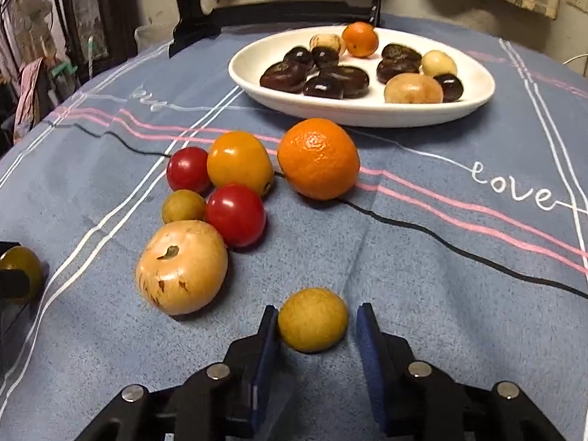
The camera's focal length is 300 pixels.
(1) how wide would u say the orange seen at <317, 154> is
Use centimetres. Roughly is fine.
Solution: 4
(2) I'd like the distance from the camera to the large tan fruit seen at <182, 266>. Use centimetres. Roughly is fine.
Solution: 11
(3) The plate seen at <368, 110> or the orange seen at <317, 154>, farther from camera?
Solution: plate
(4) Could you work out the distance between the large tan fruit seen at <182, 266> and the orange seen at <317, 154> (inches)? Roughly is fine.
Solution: 3
